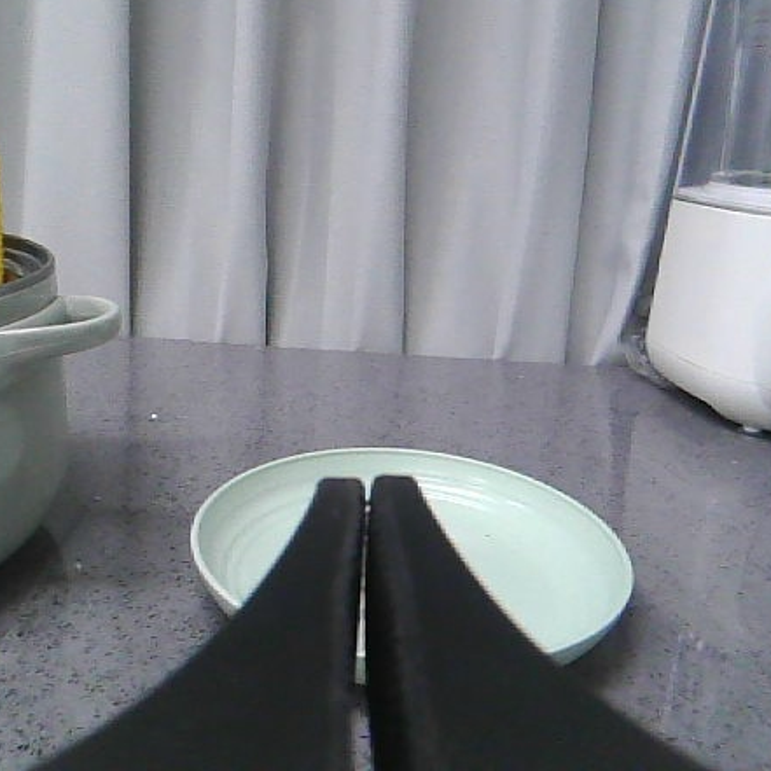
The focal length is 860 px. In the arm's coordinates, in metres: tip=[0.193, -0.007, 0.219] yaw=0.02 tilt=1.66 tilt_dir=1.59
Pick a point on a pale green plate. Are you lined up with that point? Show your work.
Pale green plate: pixel (511, 546)
Going straight down, the gripper lands: below the picture
Offset right in the picture ≈ 0.081 m
Offset up in the picture ≈ 0.274 m
Picture right, in the arm's axes = (cos(yaw), sin(yaw)) = (cos(0.02), sin(0.02)) = (1.000, 0.020)
Picture up, in the arm's axes = (-sin(yaw), cos(yaw)) = (-0.020, 1.000)
Move = offset right · picture right + offset up · picture up = 0.081 · (1.000, 0.020) + 0.274 · (-0.020, 1.000) = (0.076, 0.276) m
Goal = tip + move = (0.193, -0.007) + (0.076, 0.276) = (0.269, 0.269) m
Length of the move = √(0.076² + 0.276²) = 0.286 m
Lined up (within 0.02 m)? 0.286 ≥ 0.02, so no
